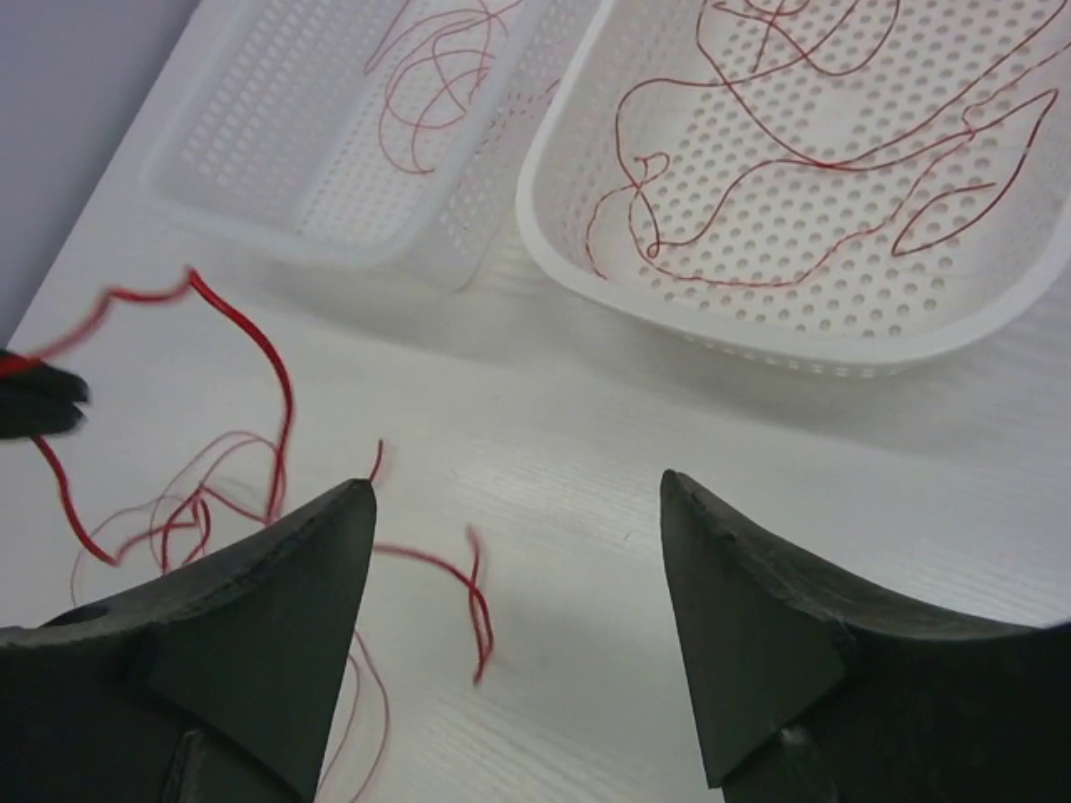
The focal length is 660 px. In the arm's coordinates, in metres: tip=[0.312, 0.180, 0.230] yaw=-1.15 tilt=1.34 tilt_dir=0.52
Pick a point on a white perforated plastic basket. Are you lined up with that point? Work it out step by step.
White perforated plastic basket: at (790, 218)
Spot straight below the gripper: (693, 613)
Offset right in the image: about 0.079 m
Offset up in the image: about 0.204 m
Image right, in the arm's axes = (cos(yaw), sin(yaw)) = (cos(-1.15), sin(-1.15)) = (0.408, -0.913)
Image up, in the arm's axes = (-sin(yaw), cos(yaw)) = (0.913, 0.408)
Move = offset right * image right + offset up * image up = 0.079 * (0.408, -0.913) + 0.204 * (0.913, 0.408) = (0.218, 0.011) m
Goal = tip + move = (0.312, 0.180) + (0.218, 0.011) = (0.530, 0.191) m
Distance to move = sqrt(0.218^2 + 0.011^2) = 0.218 m
Lined up (within 0.02 m)? 0.218 >= 0.02, so no
